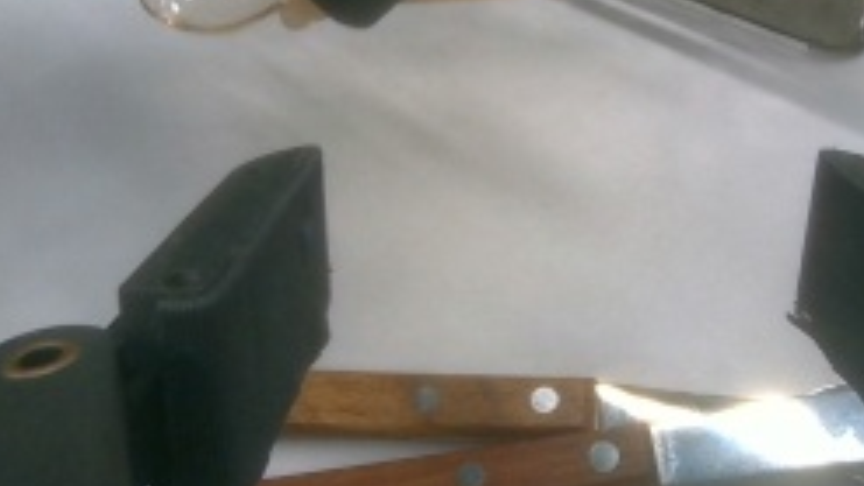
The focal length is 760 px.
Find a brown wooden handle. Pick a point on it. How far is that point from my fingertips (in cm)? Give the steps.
Where the fingertips would meet: pixel (555, 187), depth ≈ 11.2 cm
Brown wooden handle: pixel (351, 403), depth ≈ 17.0 cm
Ahead = object depth - fingertip depth = 17.0 - 11.2 = 5.8 cm
Right of the fingertips ≈ -4.1 cm
Down from the fingertips ≈ 5.2 cm
Distance = √(ahead² + right² + down²) = √(5.8² + (-4.1)² + 5.2²) = 8.8 cm
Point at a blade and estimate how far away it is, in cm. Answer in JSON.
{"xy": [722, 438], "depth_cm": 14.9}
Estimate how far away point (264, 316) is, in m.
0.076
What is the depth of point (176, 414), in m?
0.067
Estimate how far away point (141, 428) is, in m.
0.066
